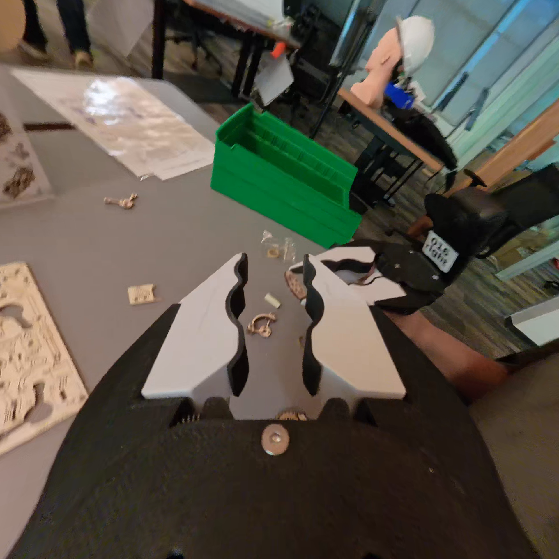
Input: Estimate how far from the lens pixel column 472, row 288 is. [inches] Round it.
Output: 100 in
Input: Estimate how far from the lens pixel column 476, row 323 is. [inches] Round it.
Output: 84 in
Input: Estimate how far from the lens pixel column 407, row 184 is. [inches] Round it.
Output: 148 in
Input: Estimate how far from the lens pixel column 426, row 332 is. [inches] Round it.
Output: 11 in
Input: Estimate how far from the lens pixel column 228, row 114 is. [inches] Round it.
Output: 94 in
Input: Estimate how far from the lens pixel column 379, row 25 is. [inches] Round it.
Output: 193 in
